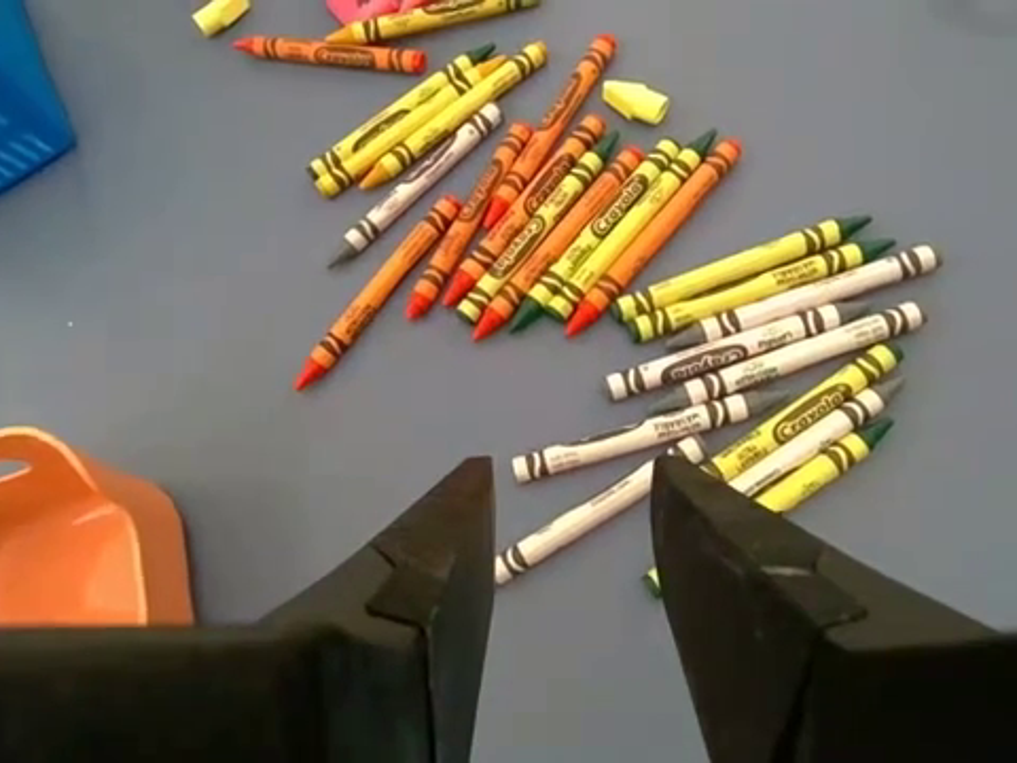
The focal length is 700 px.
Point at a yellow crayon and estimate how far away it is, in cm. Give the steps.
Location: (515, 71)
Endpoints: (366, 182), (545, 47)
Apparent span = sqrt((545 - 366)^2 + (182 - 47)^2) = 224 px
Real span ≈ 8.9 cm
Distance = focal length * real span / apparent span = 700 * 8.9 / 224 = 27.8 cm
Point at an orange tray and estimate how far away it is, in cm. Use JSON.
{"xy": [43, 547], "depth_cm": 25.2}
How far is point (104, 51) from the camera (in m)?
0.33
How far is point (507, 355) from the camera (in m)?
0.25
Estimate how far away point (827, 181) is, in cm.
24.2
